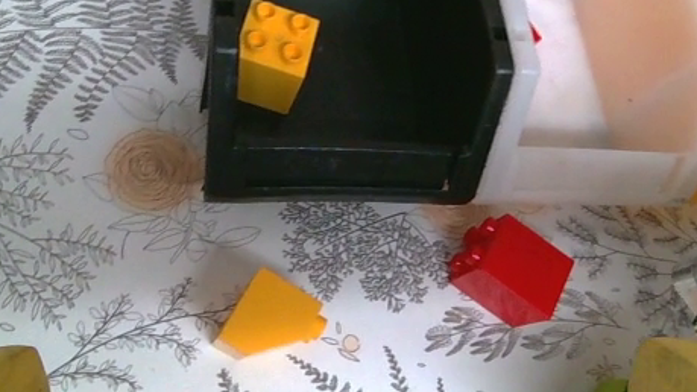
Which direction, as seen by the camera, would carry the red block at (510, 268) toward the yellow sloped brick at (271, 315) rather than away from it: right or left?
A) left
B) right
A
From the camera's angle, does the red block at (510, 268) head right if it's pushed at the yellow sloped brick at (271, 315)?
A) yes
B) no
B
